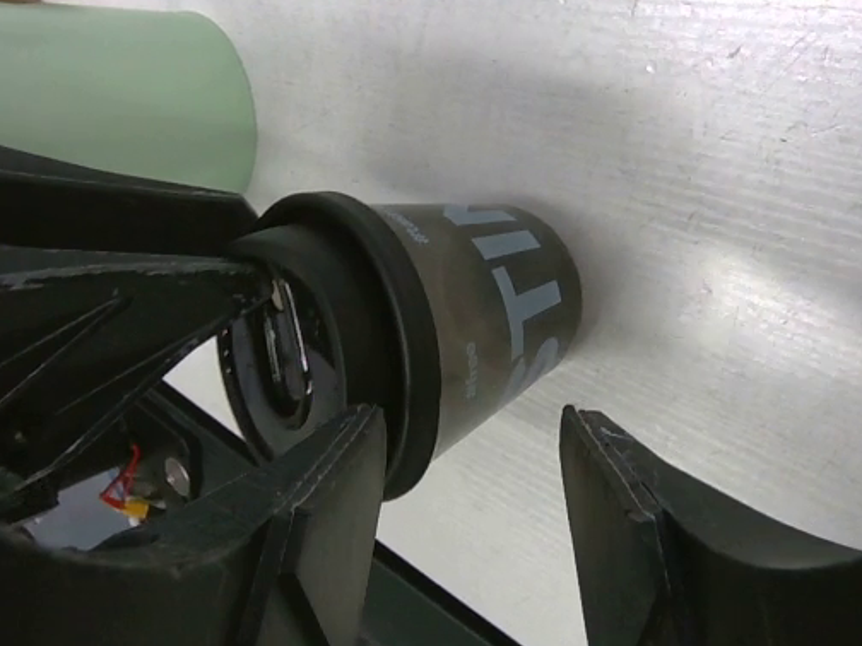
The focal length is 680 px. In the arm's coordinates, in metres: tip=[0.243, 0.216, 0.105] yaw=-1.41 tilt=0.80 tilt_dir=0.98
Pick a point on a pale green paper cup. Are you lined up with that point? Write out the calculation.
Pale green paper cup: at (115, 91)
Where the gripper would land if it went straight down: (651, 275)
Error right in the image ≈ -0.221 m
Error up in the image ≈ 0.055 m
Image right, in the arm's axes = (cos(yaw), sin(yaw)) = (cos(-1.41), sin(-1.41)) = (0.160, -0.987)
Image up, in the arm's axes = (-sin(yaw), cos(yaw)) = (0.987, 0.160)
Move = error right × image right + error up × image up = -0.221 × (0.160, -0.987) + 0.055 × (0.987, 0.160) = (0.019, 0.227) m
Target = tip + move = (0.243, 0.216) + (0.019, 0.227) = (0.262, 0.443) m
Distance to move = √(0.019² + 0.227²) = 0.228 m
Lined up (within 0.02 m)? 0.228 ≥ 0.02, so no
